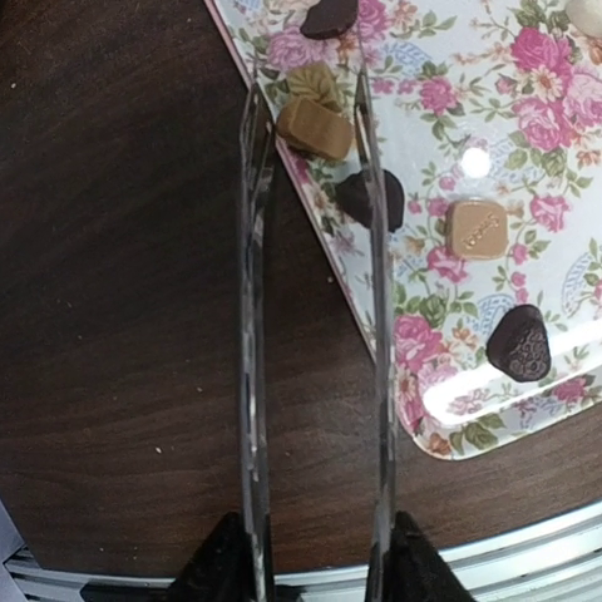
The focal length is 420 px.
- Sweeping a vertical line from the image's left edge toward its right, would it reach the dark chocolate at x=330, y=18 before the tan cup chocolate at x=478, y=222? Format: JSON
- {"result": "yes"}
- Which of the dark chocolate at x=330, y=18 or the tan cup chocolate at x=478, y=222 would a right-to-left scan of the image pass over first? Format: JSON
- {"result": "the tan cup chocolate"}
